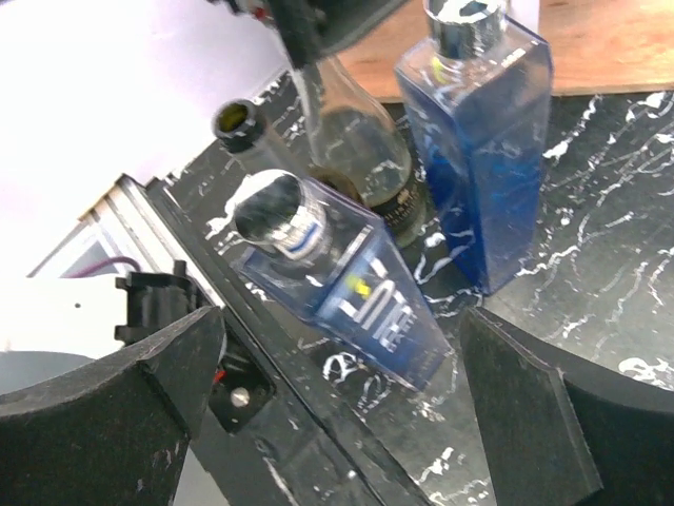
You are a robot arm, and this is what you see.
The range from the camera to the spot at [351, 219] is 20.5 centimeters.
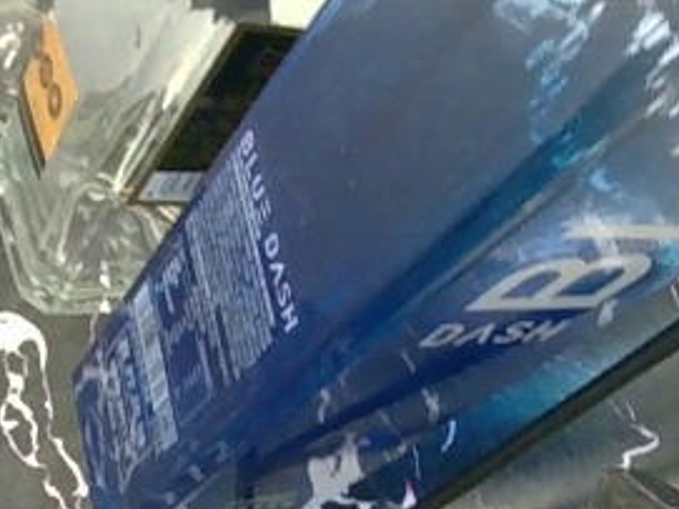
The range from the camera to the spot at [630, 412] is 32.1 centimeters.
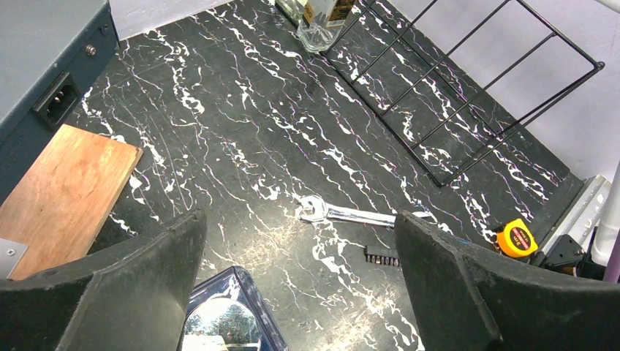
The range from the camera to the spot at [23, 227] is 38.9 centimeters.
